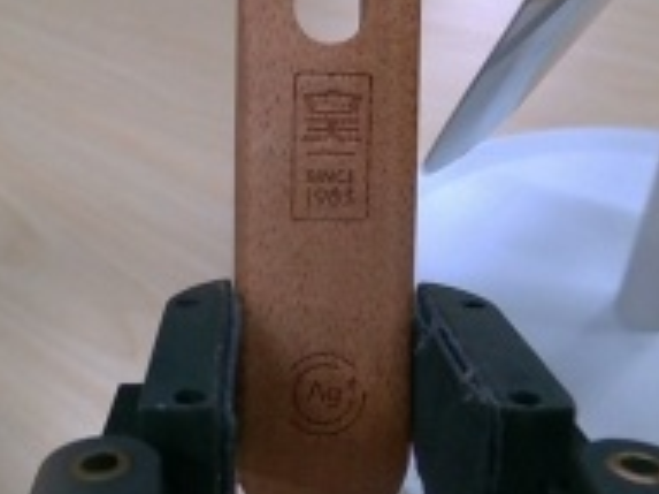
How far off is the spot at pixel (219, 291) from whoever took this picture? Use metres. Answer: roughly 0.096 m
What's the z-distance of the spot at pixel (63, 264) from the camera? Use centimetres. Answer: roughly 29.2 cm
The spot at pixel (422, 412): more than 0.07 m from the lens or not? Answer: yep
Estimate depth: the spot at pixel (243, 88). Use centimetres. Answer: roughly 9.5 cm
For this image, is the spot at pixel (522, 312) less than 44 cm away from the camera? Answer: yep
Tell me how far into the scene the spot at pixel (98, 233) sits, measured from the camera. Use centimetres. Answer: roughly 30.6 cm
